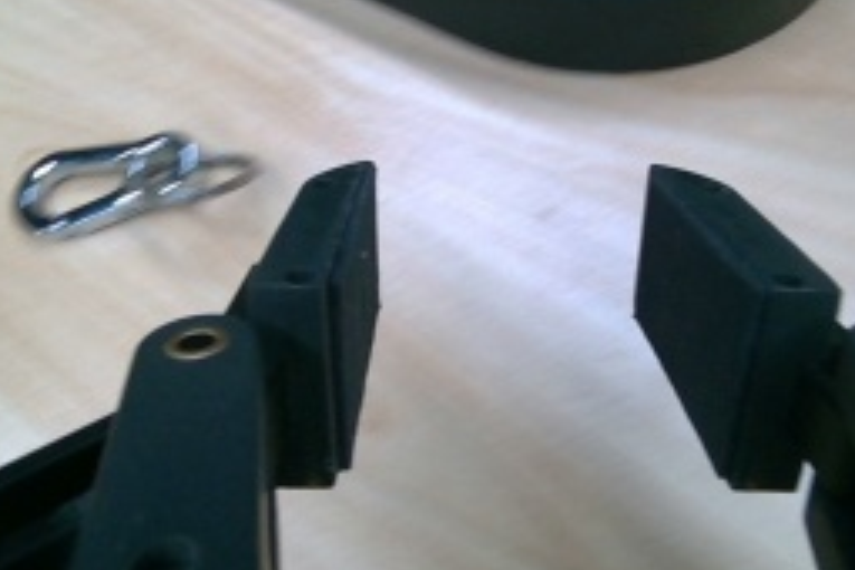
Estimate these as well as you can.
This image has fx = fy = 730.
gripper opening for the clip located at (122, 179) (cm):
2
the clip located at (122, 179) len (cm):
5
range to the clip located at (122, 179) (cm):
19
